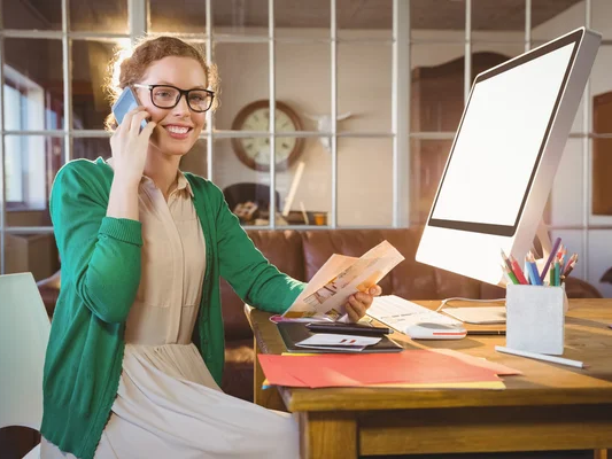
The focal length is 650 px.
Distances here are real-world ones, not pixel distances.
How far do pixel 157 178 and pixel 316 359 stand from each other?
2.14 feet

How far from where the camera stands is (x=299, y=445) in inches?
41.1

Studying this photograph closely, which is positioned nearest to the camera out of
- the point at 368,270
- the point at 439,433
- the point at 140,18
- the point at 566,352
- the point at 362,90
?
the point at 439,433

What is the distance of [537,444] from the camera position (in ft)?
2.84

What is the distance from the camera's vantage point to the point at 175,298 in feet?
4.44

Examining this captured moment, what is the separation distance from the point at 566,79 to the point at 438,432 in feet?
2.30

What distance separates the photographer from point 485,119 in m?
1.52

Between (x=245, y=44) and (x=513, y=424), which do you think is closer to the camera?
(x=513, y=424)

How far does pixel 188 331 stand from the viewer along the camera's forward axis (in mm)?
1429

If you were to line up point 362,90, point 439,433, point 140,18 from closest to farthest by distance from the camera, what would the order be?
point 439,433 → point 140,18 → point 362,90

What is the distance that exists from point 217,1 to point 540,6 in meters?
2.01

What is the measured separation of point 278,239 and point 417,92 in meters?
2.52

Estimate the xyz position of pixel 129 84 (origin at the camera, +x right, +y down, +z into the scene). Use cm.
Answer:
(-39, -32, 143)

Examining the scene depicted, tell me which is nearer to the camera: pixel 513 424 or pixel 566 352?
pixel 513 424

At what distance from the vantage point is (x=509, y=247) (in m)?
1.23

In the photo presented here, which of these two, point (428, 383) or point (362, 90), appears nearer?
point (428, 383)

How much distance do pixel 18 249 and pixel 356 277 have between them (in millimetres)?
2634

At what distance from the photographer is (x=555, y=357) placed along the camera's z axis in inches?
39.7

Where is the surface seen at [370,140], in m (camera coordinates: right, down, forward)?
(0.52, -0.72, 5.28)

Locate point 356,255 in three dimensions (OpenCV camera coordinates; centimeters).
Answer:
(24, 12, 307)

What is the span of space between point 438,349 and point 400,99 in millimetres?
2498

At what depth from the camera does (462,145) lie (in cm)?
161

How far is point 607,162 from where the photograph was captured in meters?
3.95
